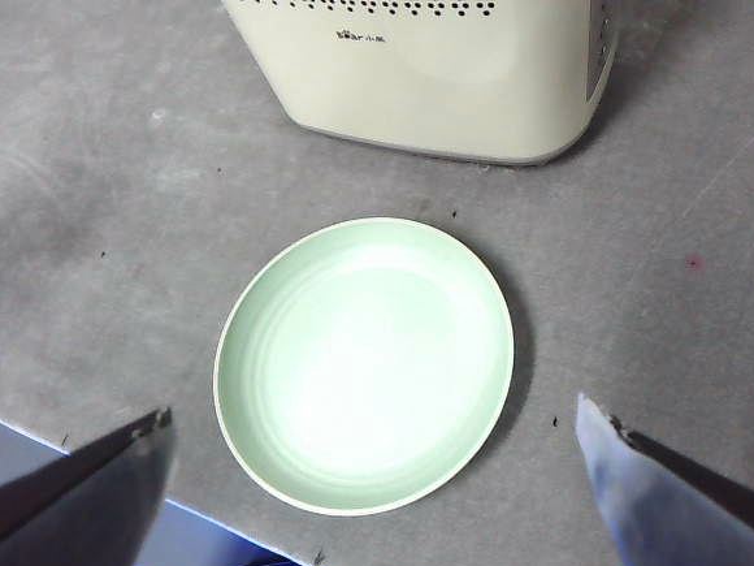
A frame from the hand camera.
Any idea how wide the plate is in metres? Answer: approx. 0.196 meters
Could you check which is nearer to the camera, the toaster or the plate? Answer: the toaster
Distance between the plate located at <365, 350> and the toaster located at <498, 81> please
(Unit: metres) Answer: approx. 0.186 meters
